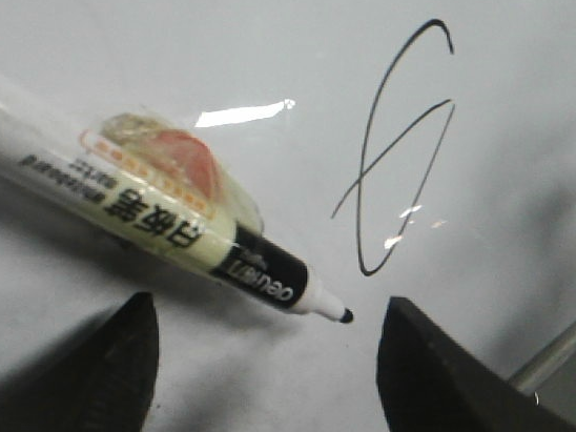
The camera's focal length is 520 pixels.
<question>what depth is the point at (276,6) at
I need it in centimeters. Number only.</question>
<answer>14.6</answer>
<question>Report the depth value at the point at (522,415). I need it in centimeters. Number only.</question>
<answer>7.5</answer>
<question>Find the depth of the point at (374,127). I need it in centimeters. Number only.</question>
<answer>18.4</answer>
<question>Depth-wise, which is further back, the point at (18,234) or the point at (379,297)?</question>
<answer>point at (379,297)</answer>
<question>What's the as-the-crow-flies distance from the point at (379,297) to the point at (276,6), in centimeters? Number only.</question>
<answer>11.3</answer>
